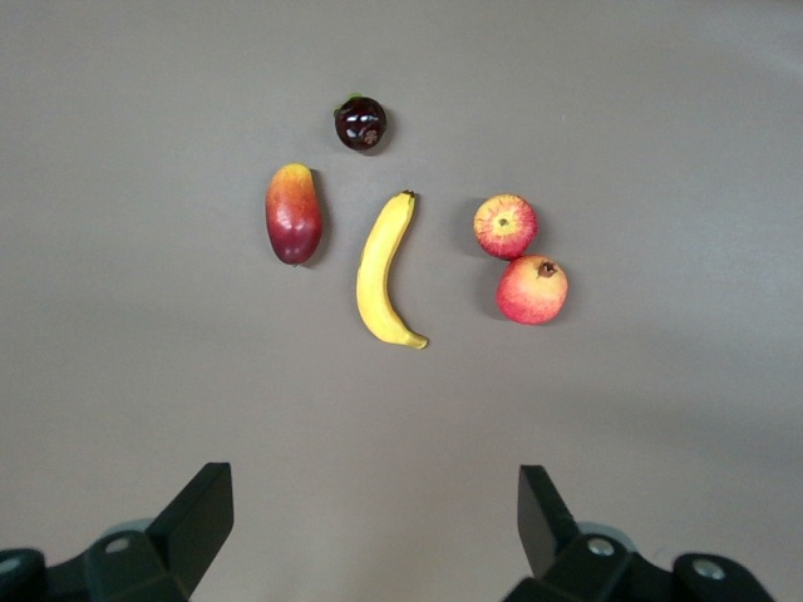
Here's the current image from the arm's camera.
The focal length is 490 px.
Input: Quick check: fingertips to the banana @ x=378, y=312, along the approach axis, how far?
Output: 429 mm
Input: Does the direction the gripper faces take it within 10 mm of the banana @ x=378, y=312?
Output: No
